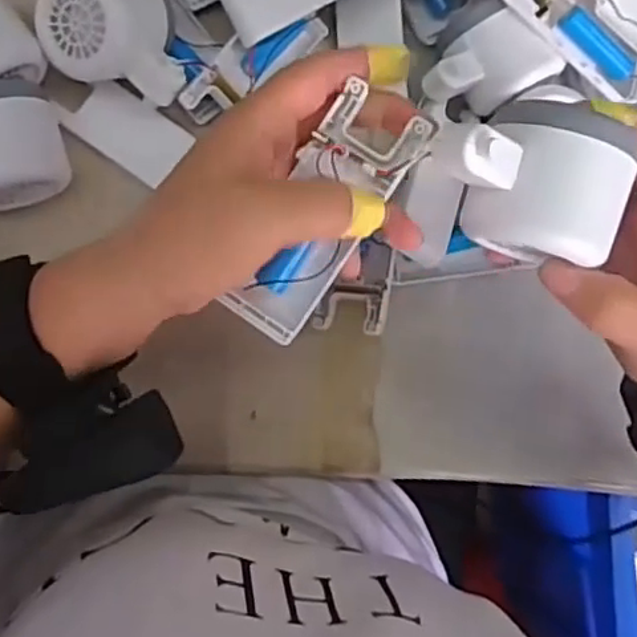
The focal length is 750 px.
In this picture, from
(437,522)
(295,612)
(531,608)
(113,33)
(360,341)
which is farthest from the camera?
(531,608)

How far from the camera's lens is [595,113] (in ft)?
0.970

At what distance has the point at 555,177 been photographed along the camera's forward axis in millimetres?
287

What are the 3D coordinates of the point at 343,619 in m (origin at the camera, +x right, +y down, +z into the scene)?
(0.009, 0.117, 0.301)

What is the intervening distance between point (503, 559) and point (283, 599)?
0.451m

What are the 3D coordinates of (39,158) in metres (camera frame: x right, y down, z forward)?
(-0.146, -0.083, 0.382)

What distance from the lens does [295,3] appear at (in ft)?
1.344

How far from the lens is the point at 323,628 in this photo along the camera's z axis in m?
0.294

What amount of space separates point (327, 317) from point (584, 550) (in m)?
0.292

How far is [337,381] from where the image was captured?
443mm

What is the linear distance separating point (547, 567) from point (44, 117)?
21.33 inches

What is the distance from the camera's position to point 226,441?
0.435 m

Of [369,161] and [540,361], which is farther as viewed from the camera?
[540,361]

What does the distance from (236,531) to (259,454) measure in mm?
121

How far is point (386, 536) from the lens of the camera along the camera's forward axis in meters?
0.500

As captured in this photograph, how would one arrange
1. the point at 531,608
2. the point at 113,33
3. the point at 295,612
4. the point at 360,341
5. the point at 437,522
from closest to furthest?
the point at 295,612
the point at 113,33
the point at 360,341
the point at 437,522
the point at 531,608

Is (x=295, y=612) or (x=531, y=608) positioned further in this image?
(x=531, y=608)

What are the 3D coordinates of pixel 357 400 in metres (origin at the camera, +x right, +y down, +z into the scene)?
(0.022, 0.047, 0.444)

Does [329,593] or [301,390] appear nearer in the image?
[329,593]

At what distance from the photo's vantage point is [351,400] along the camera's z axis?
44.4 cm

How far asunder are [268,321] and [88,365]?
0.075 m

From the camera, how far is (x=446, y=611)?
317 mm

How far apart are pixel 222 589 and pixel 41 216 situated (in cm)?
23.9
